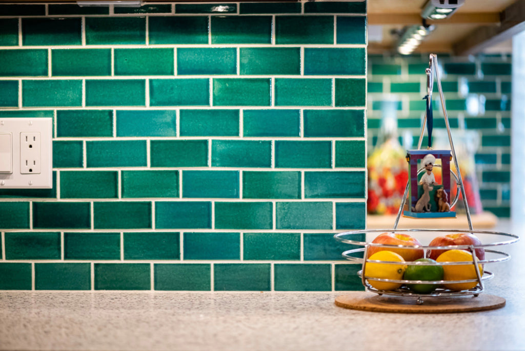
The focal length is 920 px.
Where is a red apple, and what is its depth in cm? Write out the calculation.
Position in the image: (398, 241)
Opposite edges: (371, 241), (423, 250)
Size in the image = sqrt((423 - 371)^2 + (250 - 241)^2) = 53 px
Real size ≈ 8.1 cm
Depth = focal length * real size / size in the image = 920 * 8.1 / 53 = 140.6 cm
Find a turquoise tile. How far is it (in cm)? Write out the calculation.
Position in the image: (269, 61)
Opposite edges: (239, 60), (300, 61)
Size in the image = sqrt((300 - 239)^2 + (61 - 60)^2) = 61 px
Real size ≈ 10.2 cm
Depth = focal length * real size / size in the image = 920 * 10.2 / 61 = 153.8 cm
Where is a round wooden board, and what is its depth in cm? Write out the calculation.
Position in the image: (414, 308)
Opposite edges: (335, 301), (504, 305)
Size in the image = sqrt((504 - 335)^2 + (305 - 301)^2) = 169 px
Real size ≈ 25.4 cm
Depth = focal length * real size / size in the image = 920 * 25.4 / 169 = 138.3 cm
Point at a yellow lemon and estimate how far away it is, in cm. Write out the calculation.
Position in the image: (459, 269)
Opposite edges: (447, 250), (470, 288)
Size in the image = sqrt((470 - 447)^2 + (288 - 250)^2) = 44 px
Real size ≈ 6.6 cm
Depth = focal length * real size / size in the image = 920 * 6.6 / 44 = 138.0 cm
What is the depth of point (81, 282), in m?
1.55
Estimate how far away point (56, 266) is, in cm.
154.7
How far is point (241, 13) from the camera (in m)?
1.53
